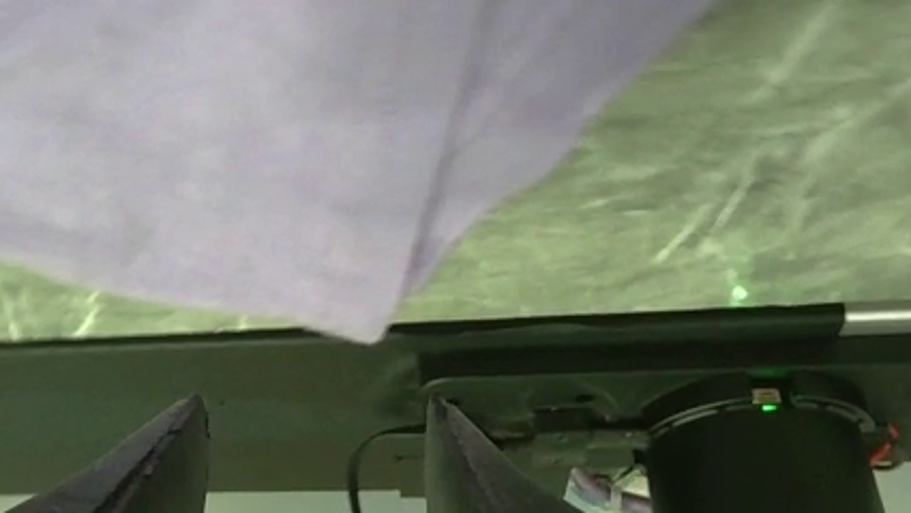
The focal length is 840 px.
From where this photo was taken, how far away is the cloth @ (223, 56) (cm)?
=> 16.3 centimeters
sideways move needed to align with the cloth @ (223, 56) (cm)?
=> 1.8 centimeters to the left
